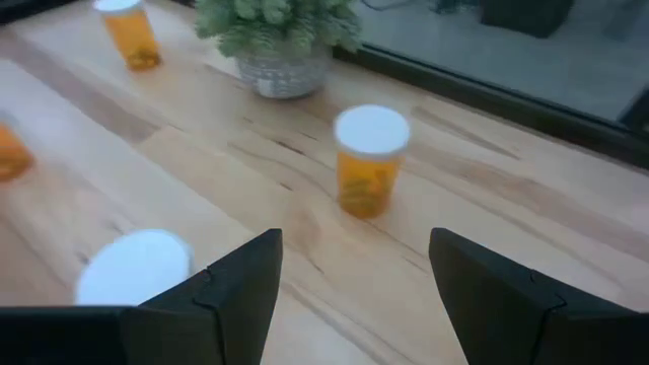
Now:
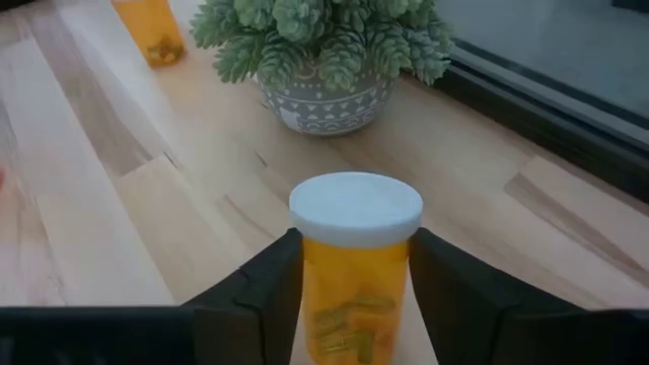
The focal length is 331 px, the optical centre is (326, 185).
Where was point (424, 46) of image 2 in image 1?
[348, 27]
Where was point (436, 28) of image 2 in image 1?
[353, 19]
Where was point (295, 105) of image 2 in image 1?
[269, 74]
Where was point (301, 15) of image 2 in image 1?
[281, 7]
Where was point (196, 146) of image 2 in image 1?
[194, 117]
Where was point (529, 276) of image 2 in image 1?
[429, 152]
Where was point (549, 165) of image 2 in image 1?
[433, 99]
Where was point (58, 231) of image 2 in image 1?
[102, 182]
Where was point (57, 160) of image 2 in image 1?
[77, 141]
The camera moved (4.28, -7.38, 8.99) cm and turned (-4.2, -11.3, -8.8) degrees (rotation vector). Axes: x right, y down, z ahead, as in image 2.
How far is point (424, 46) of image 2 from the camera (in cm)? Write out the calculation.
Same point in image 1: (348, 27)
Lens distortion: small
Without the rotation = (348, 27) rotated by (4.2, 11.3, 8.8) degrees = (446, 0)
Disparity in y = 0 - 46 = -46 px
Pixels from centre = 0 - 185 = -185 px
Depth = (focal length × move down - pixels from centre × move ahead) / disparity = (331 × (-7.38) - (-185) × 8.99) / (-46) = (-2442.78 - (-1663.15)) / (-46) = -779.63 / (-46) = 16.9 cm
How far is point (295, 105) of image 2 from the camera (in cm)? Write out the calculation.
Same point in image 1: (269, 74)
Lens distortion: small
Without the rotation = (269, 74) rotated by (4.2, 11.3, 8.8) degrees = (354, 45)
Disparity in y = 45 - 105 = -60 px
Pixels from centre = 45 - 185 = -140 px
Depth = (focal length × move down - pixels from centre × move ahead) / disparity = (331 × (-7.38) - (-140) × 8.99) / (-60) = (-2442.78 - (-1258.6)) / (-60) = -1184.18 / (-60) = 19.7 cm
